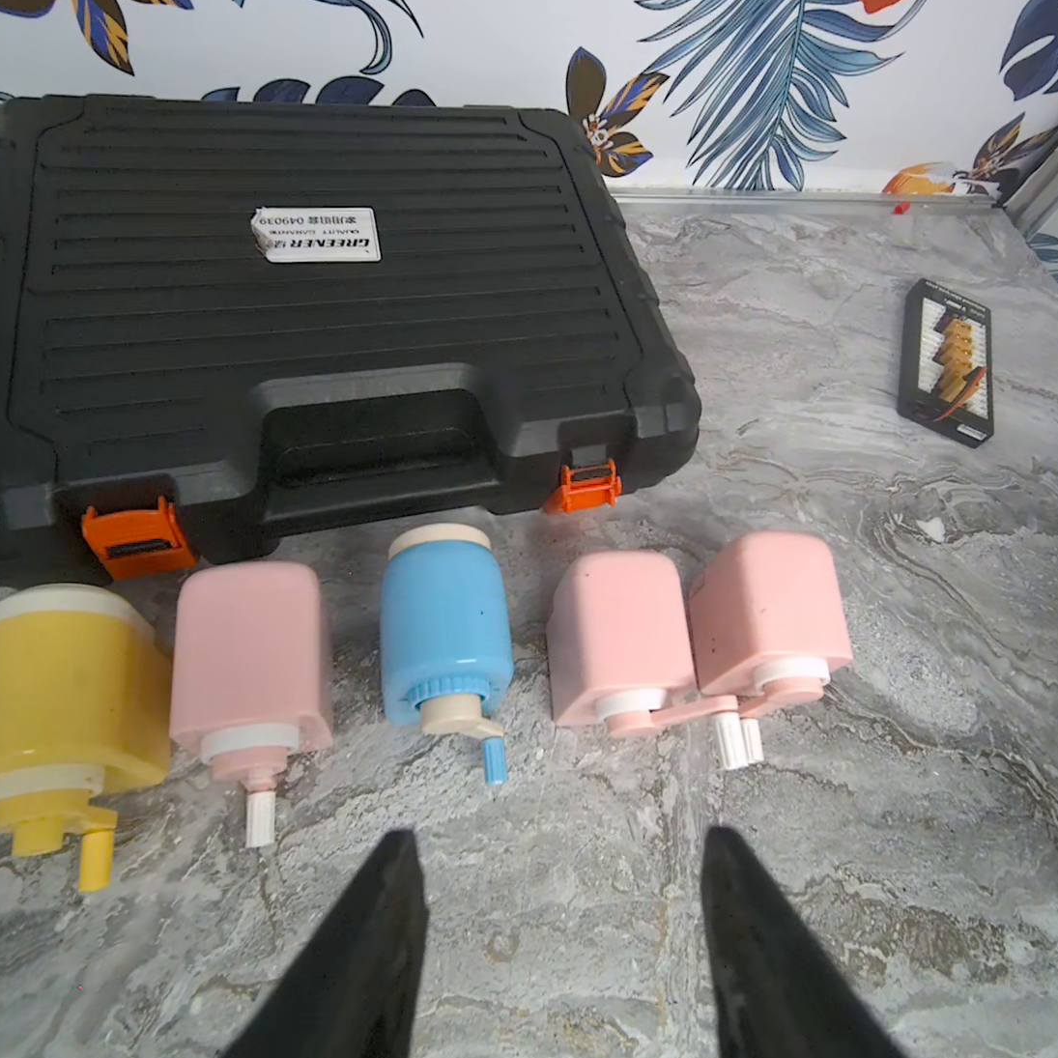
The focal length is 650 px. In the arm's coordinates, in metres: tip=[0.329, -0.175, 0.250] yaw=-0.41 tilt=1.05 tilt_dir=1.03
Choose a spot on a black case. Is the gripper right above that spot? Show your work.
Black case: pixel (292, 332)
Where the gripper would land: (447, 915)
Error right in the picture ≈ -0.105 m
Error up in the picture ≈ 0.234 m
Picture right, in the arm's axes = (cos(yaw), sin(yaw)) = (cos(-0.41), sin(-0.41)) = (0.917, -0.399)
Picture up, in the arm's axes = (-sin(yaw), cos(yaw)) = (0.399, 0.917)
Move = error right × picture right + error up × picture up = -0.105 × (0.917, -0.399) + 0.234 × (0.399, 0.917) = (-0.003, 0.256) m
Target = tip + move = (0.329, -0.175) + (-0.003, 0.256) = (0.326, 0.081) m
Distance to move = √((-0.003)² + 0.256²) = 0.256 m
Lined up (within 0.02 m)? 0.256 ≥ 0.02, so no
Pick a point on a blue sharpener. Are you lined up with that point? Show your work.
Blue sharpener: pixel (445, 636)
Where the gripper would land: (447, 915)
Error right in the picture ≈ -0.015 m
Error up in the picture ≈ 0.090 m
Picture right, in the arm's axes = (cos(yaw), sin(yaw)) = (cos(-0.41), sin(-0.41)) = (0.917, -0.399)
Picture up, in the arm's axes = (-sin(yaw), cos(yaw)) = (0.399, 0.917)
Move = error right × picture right + error up × picture up = -0.015 × (0.917, -0.399) + 0.090 × (0.399, 0.917) = (0.022, 0.089) m
Target = tip + move = (0.329, -0.175) + (0.022, 0.089) = (0.351, -0.086) m
Distance to move = √(0.022² + 0.089²) = 0.092 m
Lined up (within 0.02 m)? 0.092 ≥ 0.02, so no
